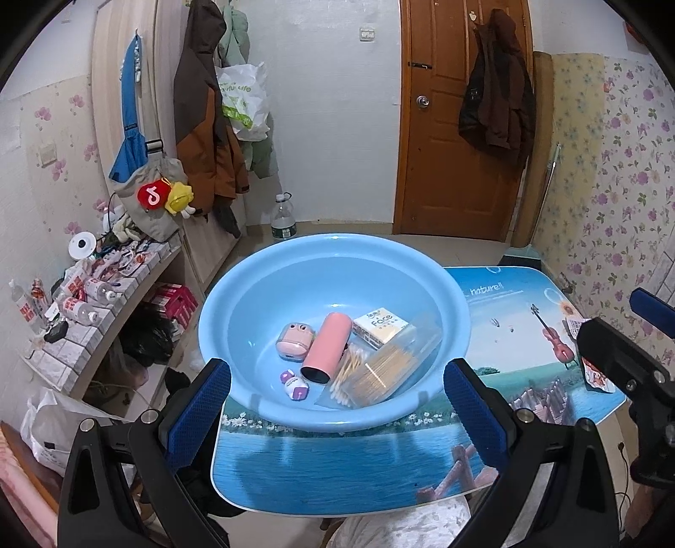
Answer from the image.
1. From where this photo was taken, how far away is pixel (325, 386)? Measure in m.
0.252 m
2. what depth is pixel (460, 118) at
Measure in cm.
117.6 cm
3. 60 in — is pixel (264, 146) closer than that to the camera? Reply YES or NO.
YES
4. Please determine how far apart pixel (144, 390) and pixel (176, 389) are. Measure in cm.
14.4 cm
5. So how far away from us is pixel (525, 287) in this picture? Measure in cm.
40.0 cm
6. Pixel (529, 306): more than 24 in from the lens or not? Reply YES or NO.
NO
